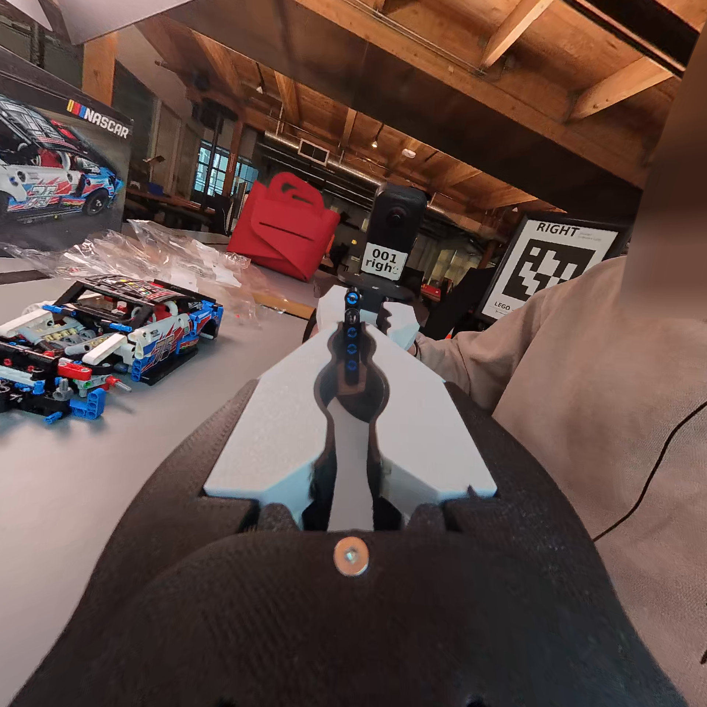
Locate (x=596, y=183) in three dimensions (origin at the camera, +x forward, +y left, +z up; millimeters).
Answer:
(3838, -3142, 2199)

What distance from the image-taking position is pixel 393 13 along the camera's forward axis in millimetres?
3041

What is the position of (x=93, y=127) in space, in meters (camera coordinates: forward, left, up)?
(0.479, 0.420, 0.365)

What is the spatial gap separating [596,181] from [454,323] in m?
4.22

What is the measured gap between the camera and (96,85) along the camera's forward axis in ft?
9.98

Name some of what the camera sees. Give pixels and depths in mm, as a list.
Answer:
- partly built race car (115, 336): 264 mm
- grey table (76, 478): 181 mm
- red bag (283, 229): 982 mm

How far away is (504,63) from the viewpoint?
3252mm

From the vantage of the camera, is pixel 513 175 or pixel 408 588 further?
pixel 513 175

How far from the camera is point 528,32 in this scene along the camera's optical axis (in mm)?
2902

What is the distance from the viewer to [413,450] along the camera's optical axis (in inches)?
2.89

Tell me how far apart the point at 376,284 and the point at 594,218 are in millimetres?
704

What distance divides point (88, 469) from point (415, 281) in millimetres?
4637

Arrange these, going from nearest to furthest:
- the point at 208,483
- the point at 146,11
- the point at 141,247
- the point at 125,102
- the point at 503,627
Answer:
the point at 503,627
the point at 208,483
the point at 146,11
the point at 141,247
the point at 125,102

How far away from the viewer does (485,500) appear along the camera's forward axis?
63 millimetres

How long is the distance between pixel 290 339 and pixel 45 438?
0.37 m

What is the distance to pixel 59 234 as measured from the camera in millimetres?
491

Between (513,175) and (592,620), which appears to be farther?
(513,175)

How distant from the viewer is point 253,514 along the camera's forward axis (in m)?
0.06
